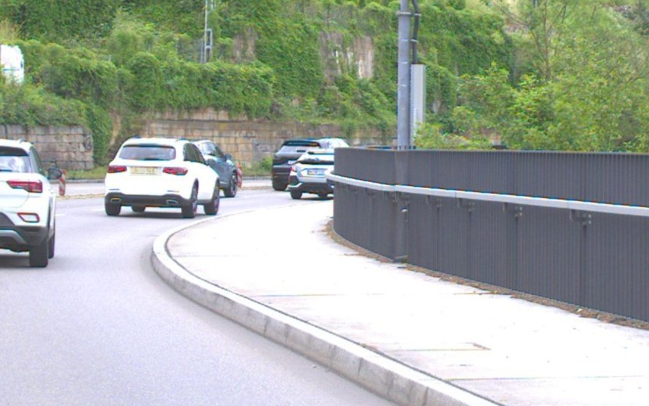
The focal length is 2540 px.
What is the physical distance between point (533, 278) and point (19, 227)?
8.79 meters

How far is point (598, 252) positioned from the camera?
21.1 metres

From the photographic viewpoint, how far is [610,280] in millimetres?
20796

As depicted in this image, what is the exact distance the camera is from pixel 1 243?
30461 mm

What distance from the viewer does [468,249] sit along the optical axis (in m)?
26.2

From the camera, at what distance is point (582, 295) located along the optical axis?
2162 centimetres

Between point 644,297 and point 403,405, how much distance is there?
520 centimetres

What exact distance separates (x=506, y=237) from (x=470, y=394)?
1040 cm

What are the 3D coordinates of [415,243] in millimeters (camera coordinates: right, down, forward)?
(1065, 465, 29760)

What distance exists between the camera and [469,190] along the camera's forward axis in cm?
2542

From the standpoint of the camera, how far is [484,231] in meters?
25.4

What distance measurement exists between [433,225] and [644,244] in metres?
8.61

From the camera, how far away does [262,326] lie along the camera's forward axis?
2134cm

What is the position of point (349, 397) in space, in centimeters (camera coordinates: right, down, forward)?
(16, 118, 1550)

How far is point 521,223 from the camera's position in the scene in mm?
23833

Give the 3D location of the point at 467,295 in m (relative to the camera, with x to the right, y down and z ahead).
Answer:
(1.28, 0.82, 22.71)
